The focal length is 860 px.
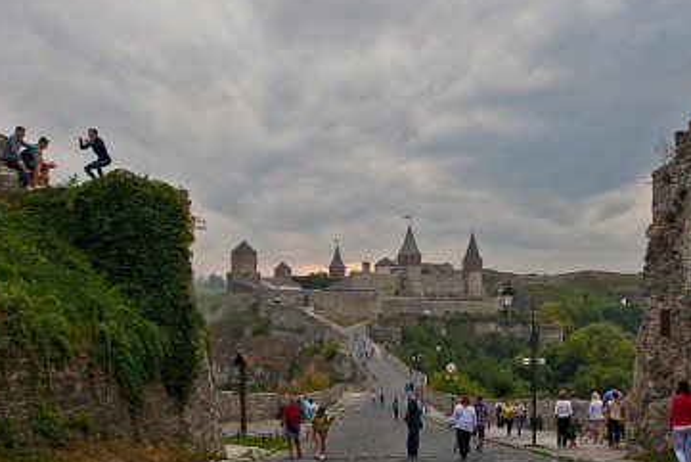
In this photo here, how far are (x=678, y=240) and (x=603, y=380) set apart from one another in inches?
2487

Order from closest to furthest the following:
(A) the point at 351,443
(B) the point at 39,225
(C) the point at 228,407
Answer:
(B) the point at 39,225
(A) the point at 351,443
(C) the point at 228,407

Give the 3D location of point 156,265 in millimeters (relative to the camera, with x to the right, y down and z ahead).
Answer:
(-3757, 697, 17222)

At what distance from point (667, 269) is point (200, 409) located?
1007cm

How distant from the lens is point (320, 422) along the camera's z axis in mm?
19550

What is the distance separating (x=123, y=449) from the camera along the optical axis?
14.1m

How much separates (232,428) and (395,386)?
3417 centimetres

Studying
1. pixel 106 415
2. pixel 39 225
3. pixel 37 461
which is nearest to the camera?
pixel 37 461

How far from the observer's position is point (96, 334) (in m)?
14.7

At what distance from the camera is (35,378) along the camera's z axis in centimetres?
1273

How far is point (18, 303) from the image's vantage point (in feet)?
42.9

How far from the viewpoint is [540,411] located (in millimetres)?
42094

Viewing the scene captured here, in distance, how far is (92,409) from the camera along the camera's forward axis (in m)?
13.9

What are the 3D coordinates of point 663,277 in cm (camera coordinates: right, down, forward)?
(665, 96, 1777)

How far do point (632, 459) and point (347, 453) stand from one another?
8.07 meters

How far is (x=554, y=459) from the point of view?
18.8m

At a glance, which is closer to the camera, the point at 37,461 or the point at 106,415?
the point at 37,461

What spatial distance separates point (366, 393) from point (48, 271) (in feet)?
191

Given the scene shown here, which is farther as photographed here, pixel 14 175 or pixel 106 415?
pixel 14 175

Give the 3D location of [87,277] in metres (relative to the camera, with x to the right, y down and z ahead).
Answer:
(-4.82, 0.87, 16.23)

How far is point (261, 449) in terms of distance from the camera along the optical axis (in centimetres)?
2226

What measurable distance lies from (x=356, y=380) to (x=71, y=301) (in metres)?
64.3

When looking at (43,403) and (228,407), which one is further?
(228,407)
